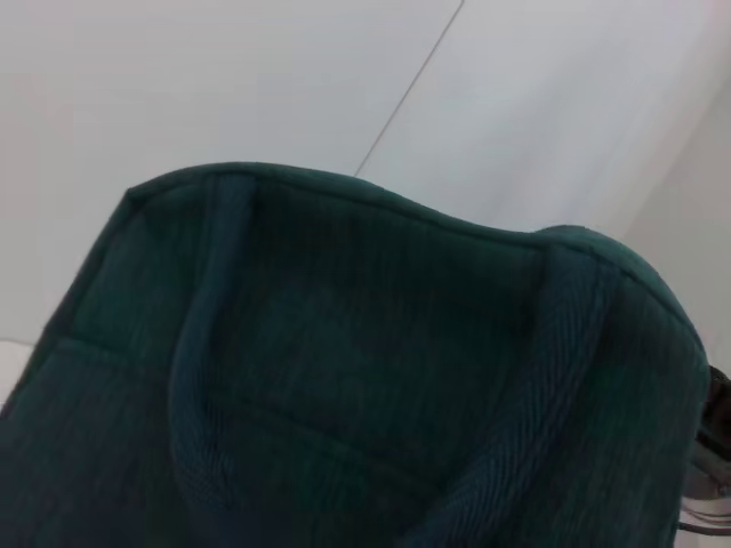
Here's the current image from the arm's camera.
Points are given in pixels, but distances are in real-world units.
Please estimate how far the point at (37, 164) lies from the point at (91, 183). 4.1 cm
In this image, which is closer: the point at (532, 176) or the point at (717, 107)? The point at (532, 176)
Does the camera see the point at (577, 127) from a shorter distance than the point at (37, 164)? No
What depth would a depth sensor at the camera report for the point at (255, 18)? 50.0 cm
